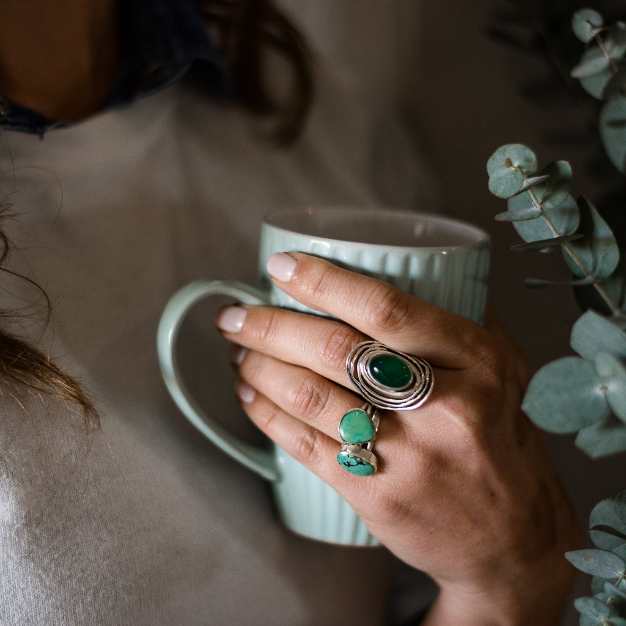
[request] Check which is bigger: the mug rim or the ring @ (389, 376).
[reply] The mug rim.
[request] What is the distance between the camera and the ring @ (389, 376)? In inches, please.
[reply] About 11.4 inches.
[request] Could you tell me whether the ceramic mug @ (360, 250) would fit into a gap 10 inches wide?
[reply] Yes.
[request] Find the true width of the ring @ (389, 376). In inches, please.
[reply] About 0.8 inches.
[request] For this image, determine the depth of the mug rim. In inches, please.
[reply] About 14.7 inches.
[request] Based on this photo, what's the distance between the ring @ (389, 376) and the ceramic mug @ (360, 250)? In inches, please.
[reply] About 1.7 inches.
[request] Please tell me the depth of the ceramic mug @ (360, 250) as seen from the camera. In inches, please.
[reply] About 11.8 inches.
